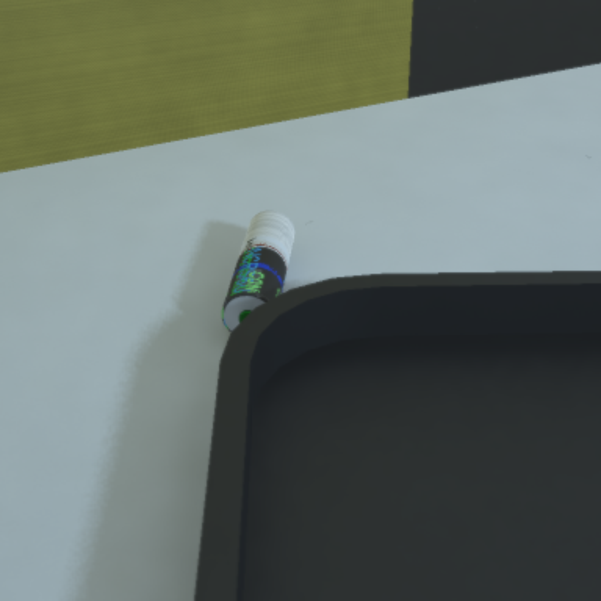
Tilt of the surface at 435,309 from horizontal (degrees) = 90
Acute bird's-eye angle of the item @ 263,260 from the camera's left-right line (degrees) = 85
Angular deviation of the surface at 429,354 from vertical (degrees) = 90
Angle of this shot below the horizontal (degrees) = 31
